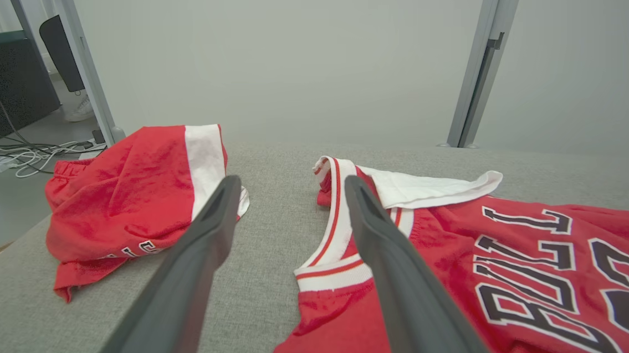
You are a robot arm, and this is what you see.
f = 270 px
viewer distance to the spot at (x=481, y=262): 20.3 cm
depth reading for the spot at (x=37, y=136): 129.1 cm
the spot at (x=231, y=328) range from camera: 18.2 cm
